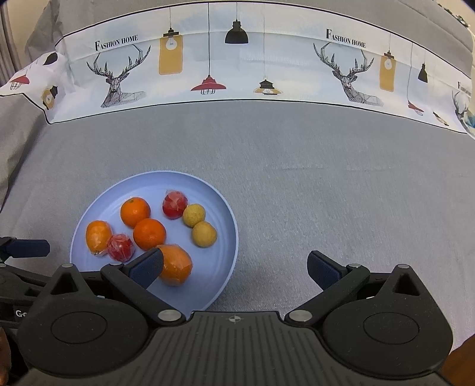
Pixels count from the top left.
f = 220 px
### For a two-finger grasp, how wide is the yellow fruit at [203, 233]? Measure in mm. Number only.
27

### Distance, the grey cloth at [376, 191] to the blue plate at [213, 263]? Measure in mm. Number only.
254

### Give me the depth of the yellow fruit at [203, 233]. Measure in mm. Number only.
226

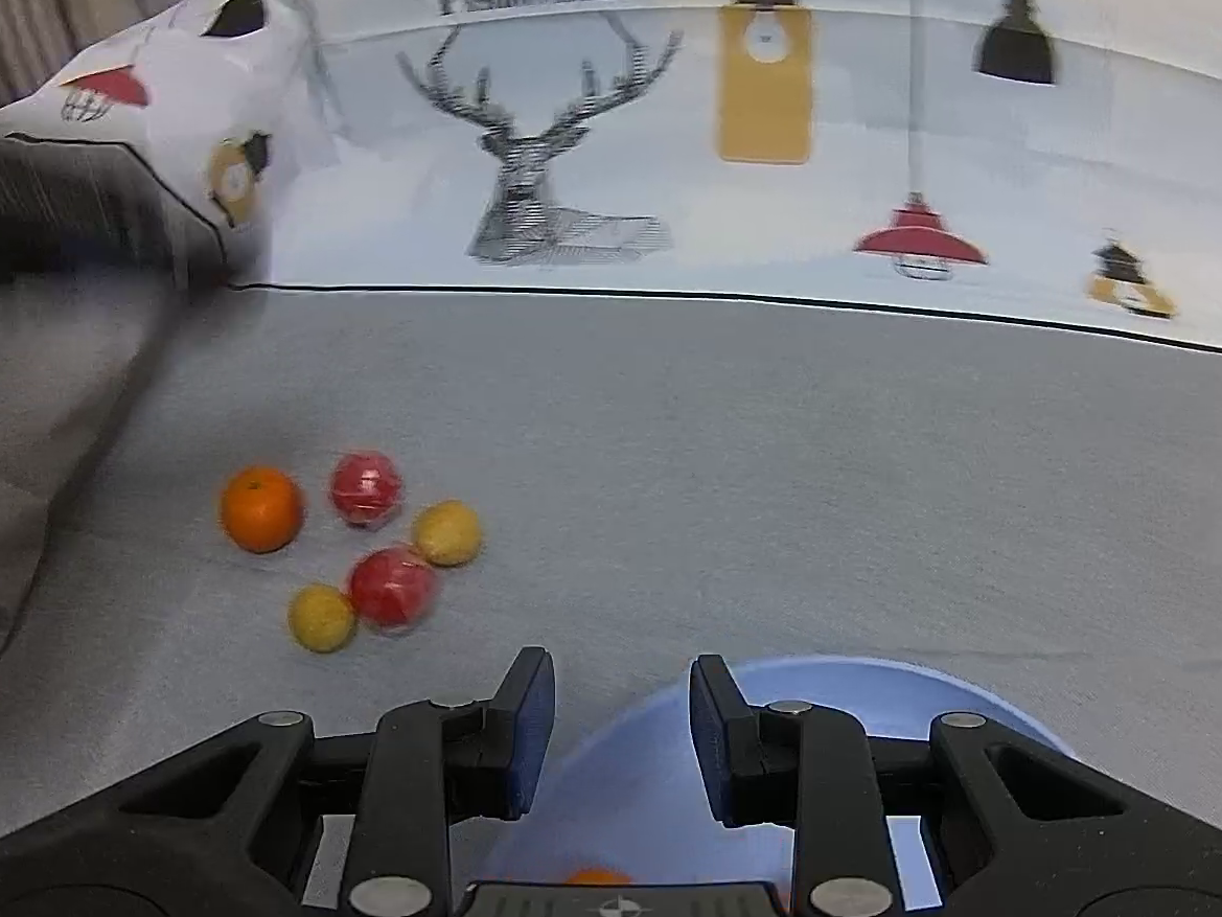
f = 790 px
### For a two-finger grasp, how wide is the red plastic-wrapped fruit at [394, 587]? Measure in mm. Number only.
31

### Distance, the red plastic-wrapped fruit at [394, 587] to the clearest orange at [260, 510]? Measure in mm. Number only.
75

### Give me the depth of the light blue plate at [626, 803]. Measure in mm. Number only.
225

